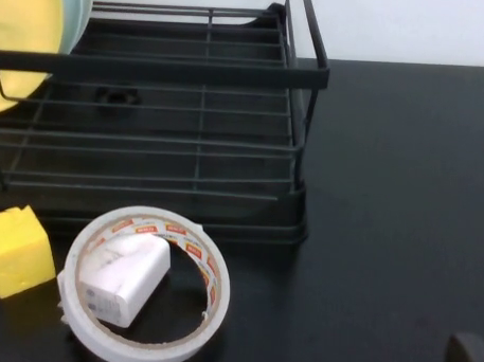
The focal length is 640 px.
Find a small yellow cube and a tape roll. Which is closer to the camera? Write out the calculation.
Small yellow cube: pixel (12, 240), depth ≈ 38.2 cm
Tape roll: pixel (125, 353), depth ≈ 33.9 cm
Depths: 33.9 < 38.2
Answer: tape roll
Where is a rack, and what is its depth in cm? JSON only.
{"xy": [169, 113], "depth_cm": 54.1}
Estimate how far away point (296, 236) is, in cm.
44.0
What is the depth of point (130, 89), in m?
0.561
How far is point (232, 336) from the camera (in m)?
0.379
